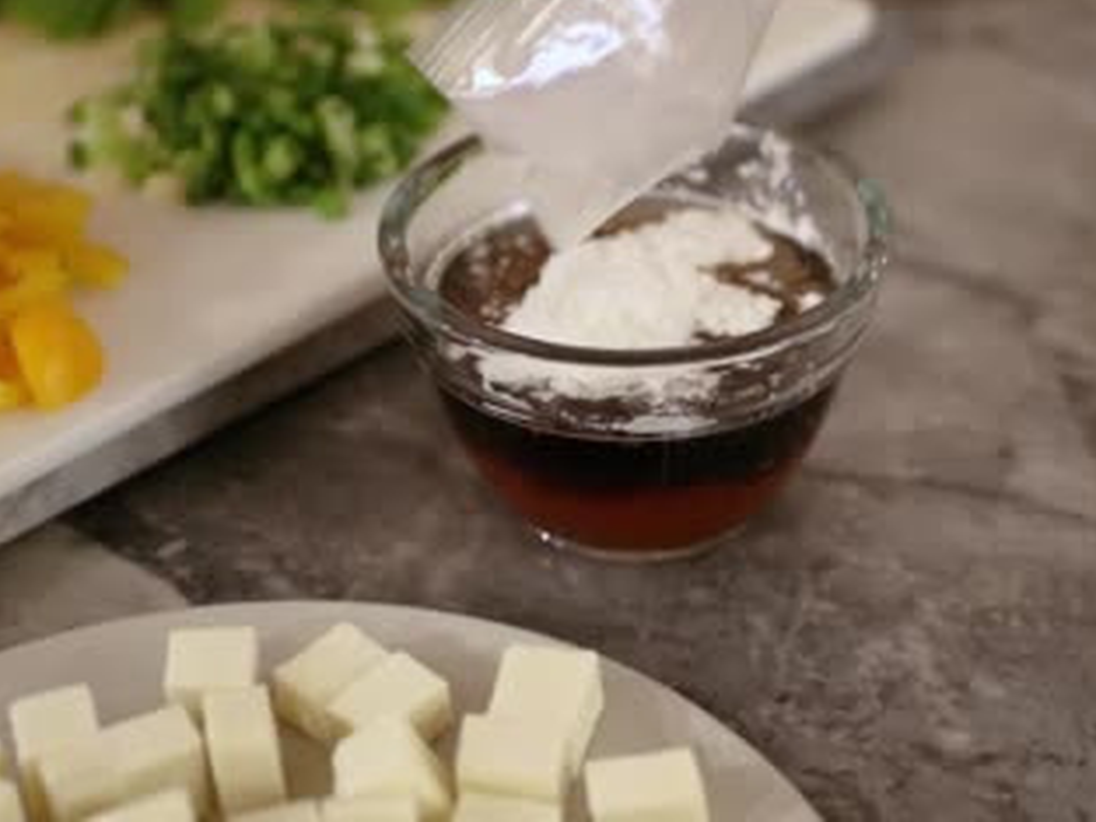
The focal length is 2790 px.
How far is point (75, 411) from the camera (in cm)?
59.3
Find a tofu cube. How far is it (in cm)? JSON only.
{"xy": [551, 694], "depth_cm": 51.4}
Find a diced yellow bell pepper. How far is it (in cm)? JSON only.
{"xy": [57, 355], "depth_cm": 59.0}
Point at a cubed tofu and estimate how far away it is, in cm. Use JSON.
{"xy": [393, 697], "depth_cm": 51.6}
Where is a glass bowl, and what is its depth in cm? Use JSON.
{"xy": [639, 400], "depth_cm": 55.1}
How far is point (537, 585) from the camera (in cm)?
58.5
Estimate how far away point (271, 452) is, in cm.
62.3
